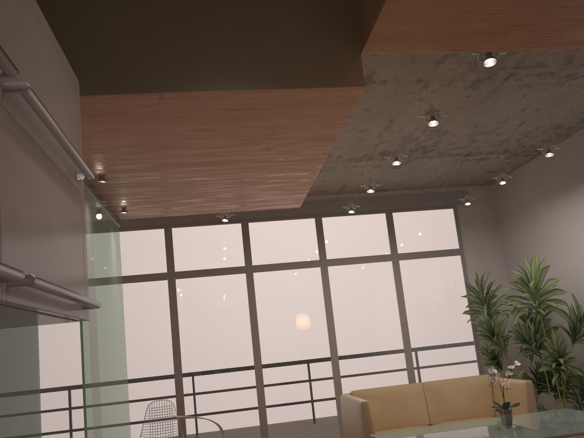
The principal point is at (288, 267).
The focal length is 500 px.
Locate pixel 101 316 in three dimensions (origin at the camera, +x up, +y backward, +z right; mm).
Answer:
(-333, -3425, -1270)

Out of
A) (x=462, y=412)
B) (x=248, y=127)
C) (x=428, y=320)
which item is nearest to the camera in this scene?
(x=248, y=127)

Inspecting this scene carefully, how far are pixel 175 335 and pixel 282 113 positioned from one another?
4.37 metres

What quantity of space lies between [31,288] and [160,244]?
5.74 metres

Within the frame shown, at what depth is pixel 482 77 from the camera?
414 cm

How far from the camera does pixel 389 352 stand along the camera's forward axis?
6.79 meters

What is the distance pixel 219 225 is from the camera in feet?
22.2

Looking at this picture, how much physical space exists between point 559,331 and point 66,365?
6099mm

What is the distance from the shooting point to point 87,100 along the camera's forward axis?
7.71ft

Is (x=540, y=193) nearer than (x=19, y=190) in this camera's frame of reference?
No

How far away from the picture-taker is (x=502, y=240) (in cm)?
724

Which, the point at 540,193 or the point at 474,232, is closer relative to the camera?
the point at 540,193

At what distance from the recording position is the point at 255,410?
21.1ft

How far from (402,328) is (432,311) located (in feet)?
1.63

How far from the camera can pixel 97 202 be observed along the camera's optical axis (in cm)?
358

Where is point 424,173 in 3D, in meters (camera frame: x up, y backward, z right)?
(1.22, -6.53, 1.76)

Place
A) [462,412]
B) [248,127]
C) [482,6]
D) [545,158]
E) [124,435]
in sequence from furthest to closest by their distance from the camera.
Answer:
[545,158] → [462,412] → [124,435] → [248,127] → [482,6]

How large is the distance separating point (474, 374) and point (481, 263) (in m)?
1.56

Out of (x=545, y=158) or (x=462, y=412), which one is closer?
(x=462, y=412)

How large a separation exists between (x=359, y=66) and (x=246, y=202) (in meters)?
1.93

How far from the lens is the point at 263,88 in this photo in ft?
7.94

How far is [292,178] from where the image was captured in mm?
3755

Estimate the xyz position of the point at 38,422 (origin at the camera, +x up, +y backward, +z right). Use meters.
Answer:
(-0.62, -2.03, -1.01)
